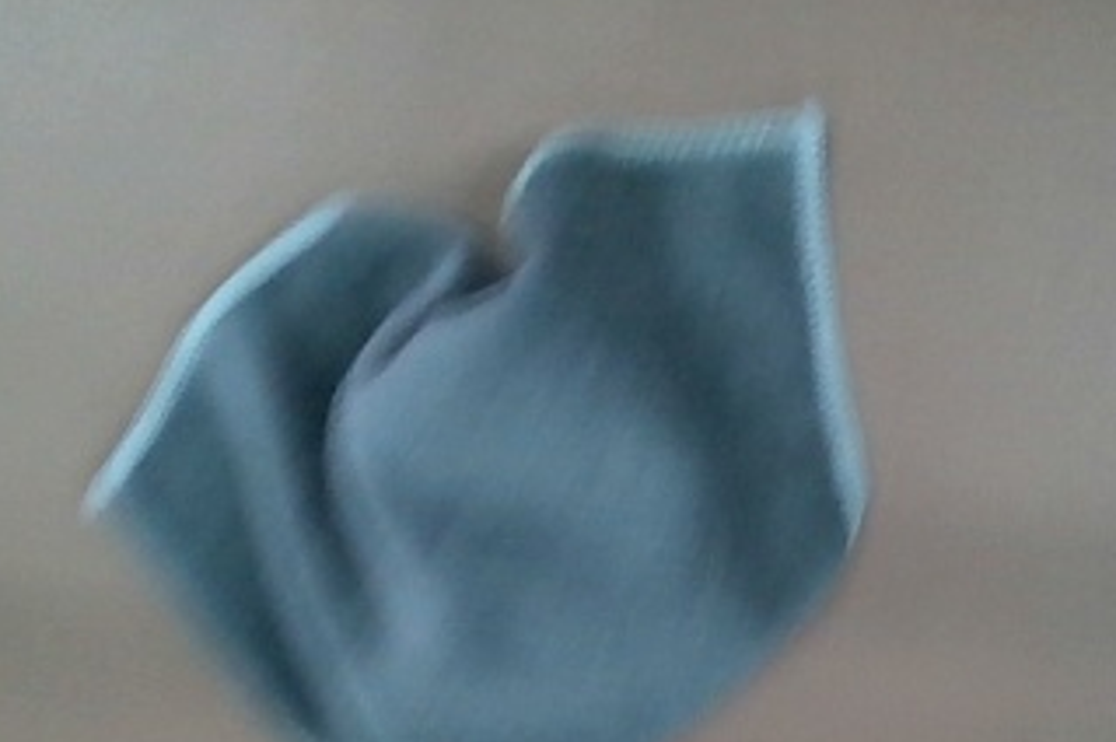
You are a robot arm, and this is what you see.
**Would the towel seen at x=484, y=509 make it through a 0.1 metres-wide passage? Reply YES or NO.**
NO

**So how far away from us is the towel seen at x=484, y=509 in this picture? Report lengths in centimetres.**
35.6 centimetres

